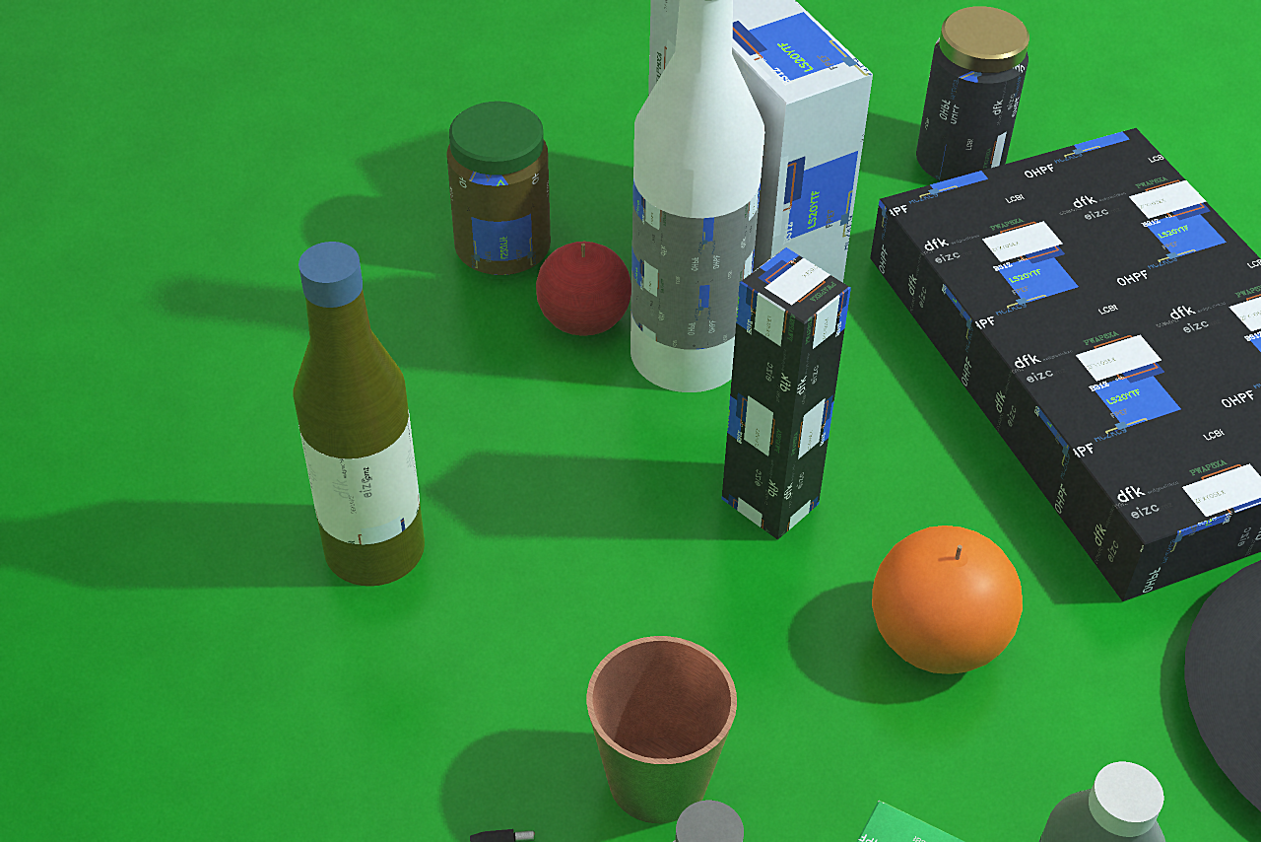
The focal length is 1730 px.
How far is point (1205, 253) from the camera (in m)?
1.134
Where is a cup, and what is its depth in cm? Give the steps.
Pixel: (660, 721)
Endpoints: (598, 746), (736, 707)
Span in pixels = √((736 - 598)² + (746 - 707)²) = 143 px
Actual span ≈ 7.4 cm
Depth = focal length × actual span / span in pixels = 1730 × 7.4 / 143 = 89.5 cm
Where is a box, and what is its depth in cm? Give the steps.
Pixel: (782, 389)
Endpoints: (731, 386), (834, 401)
Span in pixels = √((834 - 731)² + (401 - 386)²) = 104 px
Actual span ≈ 5.9 cm
Depth = focal length × actual span / span in pixels = 1730 × 5.9 / 104 = 98.1 cm
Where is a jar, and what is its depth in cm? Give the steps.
Pixel: (498, 187)
Endpoints: (496, 101), (501, 274)
Span in pixels = √((501 - 496)² + (274 - 101)²) = 173 px
Actual span ≈ 11.6 cm
Depth = focal length × actual span / span in pixels = 1730 × 11.6 / 173 = 116.0 cm
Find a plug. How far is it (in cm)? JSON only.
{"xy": [503, 836], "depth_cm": 90.1}
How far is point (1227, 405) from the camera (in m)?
1.045
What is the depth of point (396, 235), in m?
1.219
